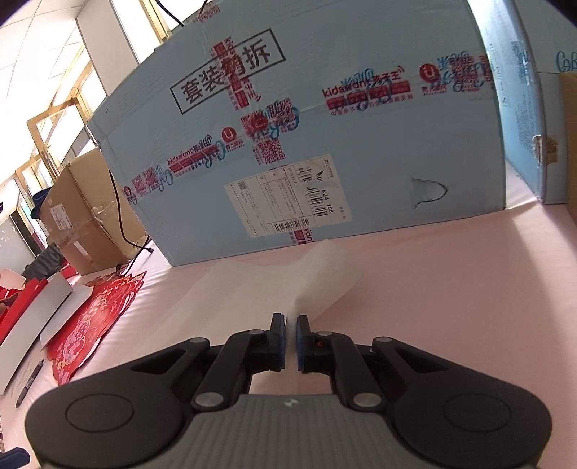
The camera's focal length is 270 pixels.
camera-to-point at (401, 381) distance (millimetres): 61
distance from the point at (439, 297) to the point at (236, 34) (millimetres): 280
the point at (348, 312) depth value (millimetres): 199
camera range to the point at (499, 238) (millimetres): 185
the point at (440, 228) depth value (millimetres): 231
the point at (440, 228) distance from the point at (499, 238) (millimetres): 62
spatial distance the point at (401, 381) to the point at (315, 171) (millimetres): 220
